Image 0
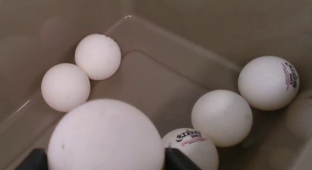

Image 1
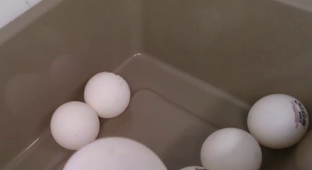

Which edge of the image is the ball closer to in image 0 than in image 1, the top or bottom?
Top
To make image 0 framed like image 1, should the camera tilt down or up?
Up
